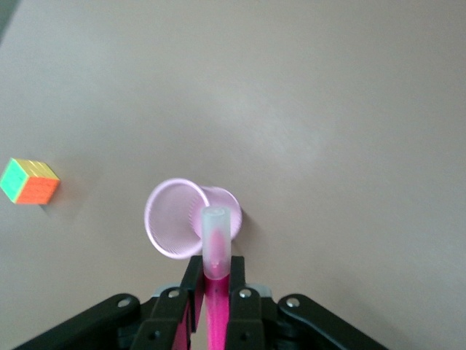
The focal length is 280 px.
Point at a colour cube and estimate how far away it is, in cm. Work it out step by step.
Pixel: (28, 181)
Endpoints: (27, 204), (32, 160)
Apparent size = √((32 - 27)² + (204 - 160)²) = 44 px
Physical size ≈ 8.3 cm
Depth = focal length · physical size / apparent size = 280 · 8.3 / 44 = 52.8 cm
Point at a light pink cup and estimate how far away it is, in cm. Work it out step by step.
Pixel: (177, 200)
Endpoints: (146, 232), (232, 195)
Apparent size = √((232 - 146)² + (232 - 195)²) = 94 px
Physical size ≈ 12.4 cm
Depth = focal length · physical size / apparent size = 280 · 12.4 / 94 = 36.9 cm
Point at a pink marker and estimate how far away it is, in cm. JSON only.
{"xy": [215, 216], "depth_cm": 14.3}
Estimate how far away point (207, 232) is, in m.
0.145
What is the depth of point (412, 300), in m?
0.308
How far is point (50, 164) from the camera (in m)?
0.560
